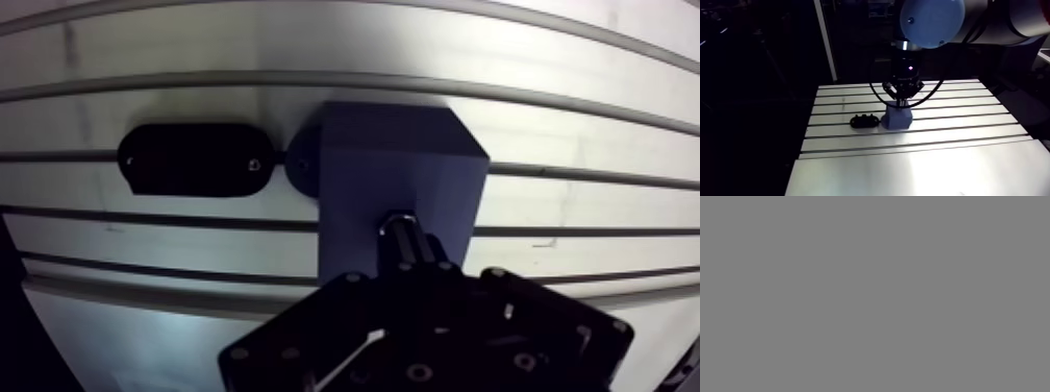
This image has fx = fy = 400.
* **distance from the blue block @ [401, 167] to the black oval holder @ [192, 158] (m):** 0.13
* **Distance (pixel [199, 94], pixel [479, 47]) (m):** 0.17
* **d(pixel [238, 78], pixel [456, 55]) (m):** 0.13
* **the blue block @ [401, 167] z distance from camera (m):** 0.17
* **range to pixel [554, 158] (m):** 0.24
